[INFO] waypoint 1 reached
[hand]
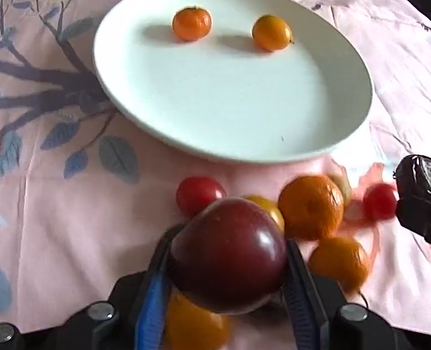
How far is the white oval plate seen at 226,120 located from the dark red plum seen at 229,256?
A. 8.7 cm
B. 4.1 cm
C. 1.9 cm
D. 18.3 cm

D

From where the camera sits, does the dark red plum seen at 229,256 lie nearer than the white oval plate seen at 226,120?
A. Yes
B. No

A

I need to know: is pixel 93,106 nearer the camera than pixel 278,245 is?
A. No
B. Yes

A

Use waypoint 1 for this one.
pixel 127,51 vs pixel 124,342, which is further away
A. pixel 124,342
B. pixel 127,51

B

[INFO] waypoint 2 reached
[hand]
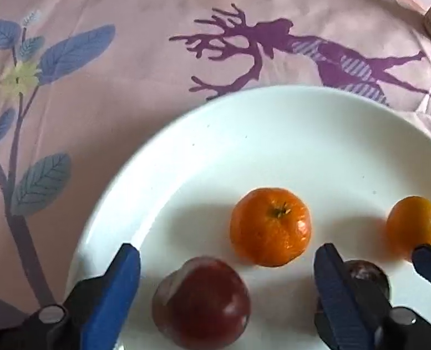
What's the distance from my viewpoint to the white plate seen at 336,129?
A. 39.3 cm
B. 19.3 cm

B

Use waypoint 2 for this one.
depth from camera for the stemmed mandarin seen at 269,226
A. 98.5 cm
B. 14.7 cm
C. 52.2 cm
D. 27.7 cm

B

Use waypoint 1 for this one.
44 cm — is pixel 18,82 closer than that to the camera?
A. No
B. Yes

B

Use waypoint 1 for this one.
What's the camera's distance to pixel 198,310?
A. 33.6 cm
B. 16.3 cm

B

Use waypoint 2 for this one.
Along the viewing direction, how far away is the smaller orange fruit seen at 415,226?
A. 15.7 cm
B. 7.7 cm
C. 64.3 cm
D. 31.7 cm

A

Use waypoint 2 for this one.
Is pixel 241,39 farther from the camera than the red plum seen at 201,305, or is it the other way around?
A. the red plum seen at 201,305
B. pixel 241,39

B

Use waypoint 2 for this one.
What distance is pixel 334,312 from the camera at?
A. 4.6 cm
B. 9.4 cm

B

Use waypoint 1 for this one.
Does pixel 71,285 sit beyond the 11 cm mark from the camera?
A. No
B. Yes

B

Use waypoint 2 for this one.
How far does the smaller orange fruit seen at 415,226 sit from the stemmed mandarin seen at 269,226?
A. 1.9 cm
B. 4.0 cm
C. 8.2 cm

C

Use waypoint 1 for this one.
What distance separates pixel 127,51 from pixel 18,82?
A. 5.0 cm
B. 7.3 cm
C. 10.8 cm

C

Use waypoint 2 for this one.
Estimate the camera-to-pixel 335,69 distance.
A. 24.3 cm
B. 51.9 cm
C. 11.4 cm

A

